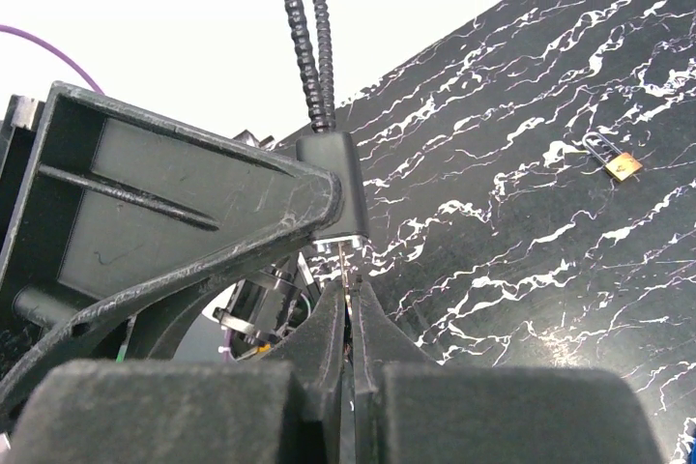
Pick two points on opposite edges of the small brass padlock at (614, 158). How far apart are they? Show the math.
Actual size ≈ 7.4 cm
Opposite edges: (588, 132), (631, 174)
Size in pixels = sqrt((631 - 588)^2 + (174 - 132)^2) = 60 px
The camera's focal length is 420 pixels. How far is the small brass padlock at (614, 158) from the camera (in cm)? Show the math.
Depth = focal length * actual size / size in pixels = 420 * 7.4 / 60 = 51.8 cm
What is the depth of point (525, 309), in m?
0.478
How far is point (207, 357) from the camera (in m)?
0.580
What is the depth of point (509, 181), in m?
0.534
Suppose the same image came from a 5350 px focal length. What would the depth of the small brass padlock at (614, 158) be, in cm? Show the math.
Depth = focal length * actual size / size in pixels = 5350 * 7.4 / 60 = 659.8 cm
